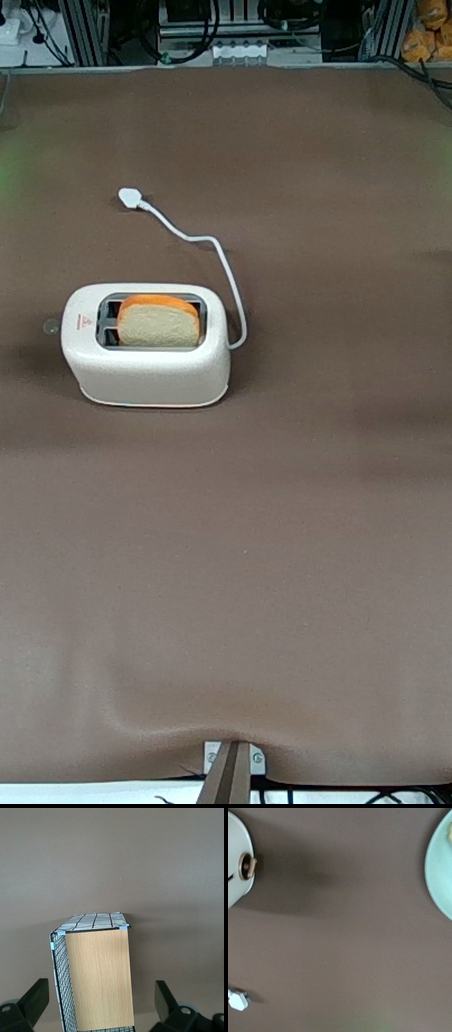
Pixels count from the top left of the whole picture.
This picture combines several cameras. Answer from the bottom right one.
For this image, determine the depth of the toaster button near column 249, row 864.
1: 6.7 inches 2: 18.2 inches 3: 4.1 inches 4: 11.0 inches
2
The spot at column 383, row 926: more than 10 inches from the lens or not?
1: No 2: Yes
2
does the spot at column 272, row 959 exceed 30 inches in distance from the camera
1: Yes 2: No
2
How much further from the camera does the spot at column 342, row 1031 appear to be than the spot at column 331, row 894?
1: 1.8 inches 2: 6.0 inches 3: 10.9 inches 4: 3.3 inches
2
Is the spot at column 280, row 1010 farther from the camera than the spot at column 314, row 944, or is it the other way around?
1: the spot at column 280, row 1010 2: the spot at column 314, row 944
1
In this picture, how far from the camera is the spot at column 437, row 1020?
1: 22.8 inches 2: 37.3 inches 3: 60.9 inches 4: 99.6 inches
1
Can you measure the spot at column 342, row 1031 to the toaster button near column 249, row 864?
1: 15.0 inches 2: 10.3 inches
1
